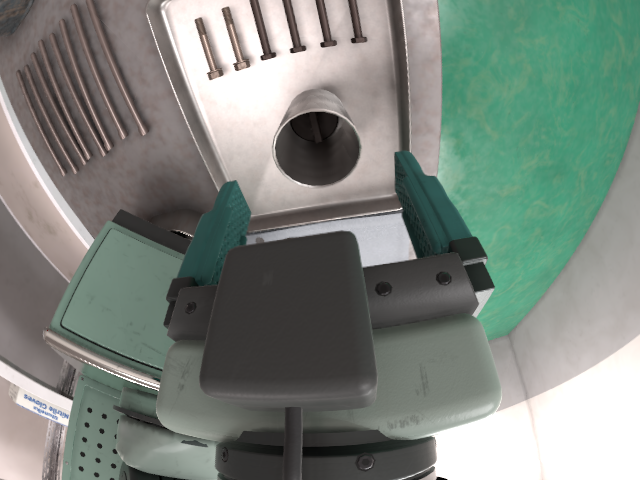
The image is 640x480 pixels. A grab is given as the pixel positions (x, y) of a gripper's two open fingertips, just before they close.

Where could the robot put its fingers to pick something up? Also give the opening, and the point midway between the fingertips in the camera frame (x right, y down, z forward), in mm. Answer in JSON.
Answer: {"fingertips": [[264, 138], [370, 136]], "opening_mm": 90, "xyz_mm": [-2, -87, 206]}

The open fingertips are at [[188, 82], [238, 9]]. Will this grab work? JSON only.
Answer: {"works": false, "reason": "slips"}

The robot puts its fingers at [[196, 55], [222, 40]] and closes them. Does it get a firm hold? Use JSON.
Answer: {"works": true}

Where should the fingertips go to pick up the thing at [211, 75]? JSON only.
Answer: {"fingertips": [[195, 52], [223, 43]]}

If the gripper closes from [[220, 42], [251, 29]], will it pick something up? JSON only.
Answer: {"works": true}

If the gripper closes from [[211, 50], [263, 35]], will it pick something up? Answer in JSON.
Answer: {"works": false, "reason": "blocked"}

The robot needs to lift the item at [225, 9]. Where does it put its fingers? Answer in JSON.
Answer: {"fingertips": [[219, 41], [250, 33]]}

